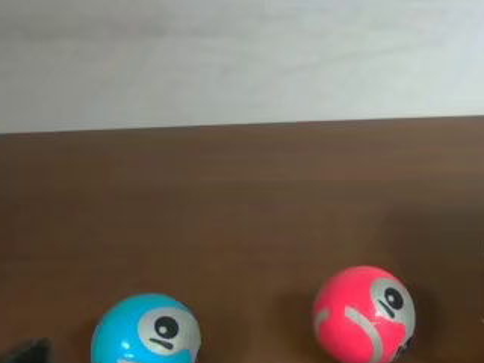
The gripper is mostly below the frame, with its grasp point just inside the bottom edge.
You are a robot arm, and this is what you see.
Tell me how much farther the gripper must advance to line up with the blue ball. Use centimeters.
12.0
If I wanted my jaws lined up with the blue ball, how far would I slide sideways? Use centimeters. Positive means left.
+7.7
